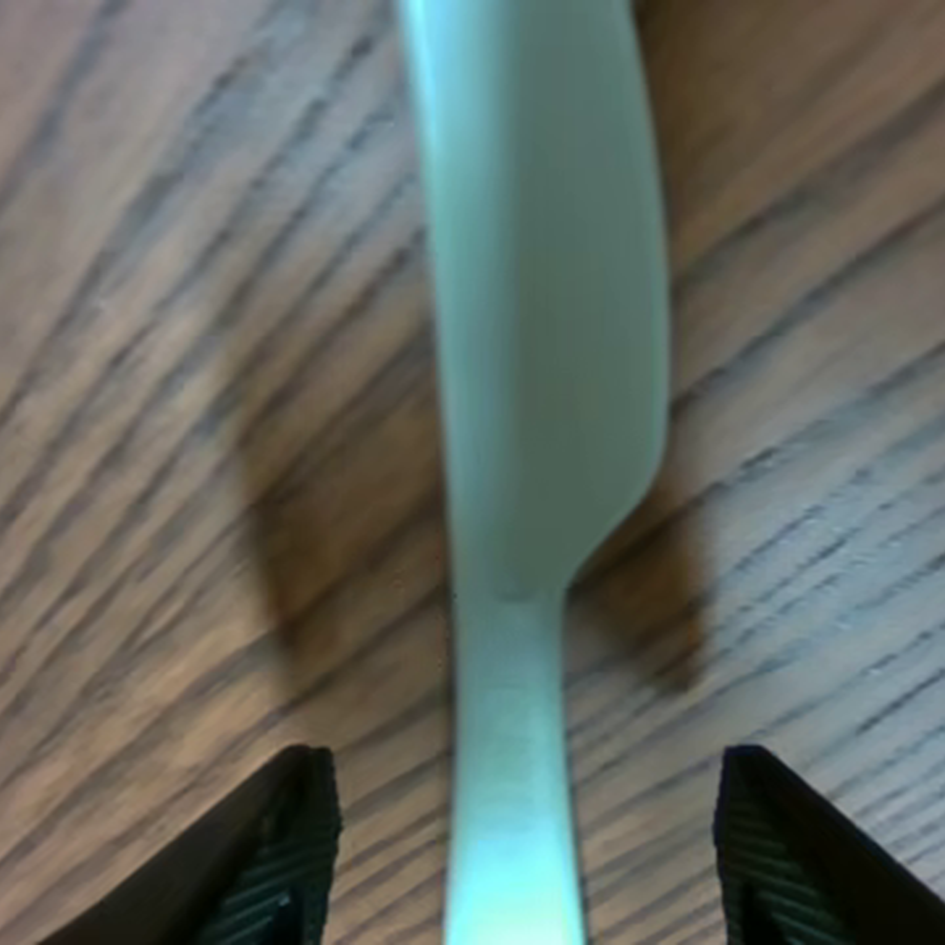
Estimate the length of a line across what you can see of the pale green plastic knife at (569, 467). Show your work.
True size ≈ 2.2 cm
Opposite edges: (448, 473), (658, 463)
Size in pixels = √((658 − 448)² + (473 − 463)²) = 210 px
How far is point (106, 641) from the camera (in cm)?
10.4
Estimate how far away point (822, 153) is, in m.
0.08
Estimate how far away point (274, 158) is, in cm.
7.8
